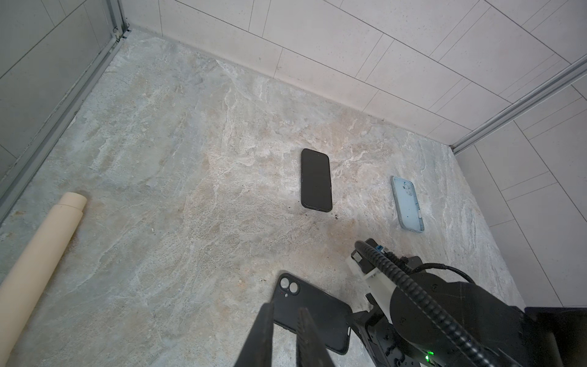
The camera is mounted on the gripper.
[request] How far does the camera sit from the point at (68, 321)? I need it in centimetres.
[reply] 24.7
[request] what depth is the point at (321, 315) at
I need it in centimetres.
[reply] 35.7
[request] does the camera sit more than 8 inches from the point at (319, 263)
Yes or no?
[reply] Yes
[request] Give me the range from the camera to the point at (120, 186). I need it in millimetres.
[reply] 333
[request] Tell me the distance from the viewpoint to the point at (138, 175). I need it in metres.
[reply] 0.350
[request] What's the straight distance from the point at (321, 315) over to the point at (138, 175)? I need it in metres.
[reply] 0.388
